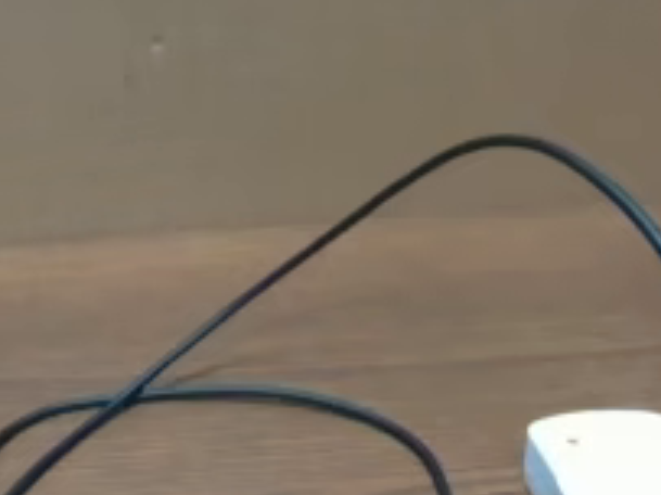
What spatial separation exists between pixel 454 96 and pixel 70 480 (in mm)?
335

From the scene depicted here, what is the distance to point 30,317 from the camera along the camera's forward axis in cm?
53.7

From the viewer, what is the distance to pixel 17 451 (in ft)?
1.410

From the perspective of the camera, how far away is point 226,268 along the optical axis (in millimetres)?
591

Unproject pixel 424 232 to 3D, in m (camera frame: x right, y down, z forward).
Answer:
(0.052, -0.008, 0.631)

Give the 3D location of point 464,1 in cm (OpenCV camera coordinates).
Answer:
(7.1, -13.8, 61.4)

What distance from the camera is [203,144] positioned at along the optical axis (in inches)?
24.40

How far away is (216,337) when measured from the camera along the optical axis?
521 mm

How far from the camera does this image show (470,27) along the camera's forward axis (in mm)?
620

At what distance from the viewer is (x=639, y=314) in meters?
0.542

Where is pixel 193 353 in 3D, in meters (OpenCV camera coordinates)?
(-0.067, 0.051, 0.504)

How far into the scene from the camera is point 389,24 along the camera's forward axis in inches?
24.06

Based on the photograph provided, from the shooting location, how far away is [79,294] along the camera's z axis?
561 mm
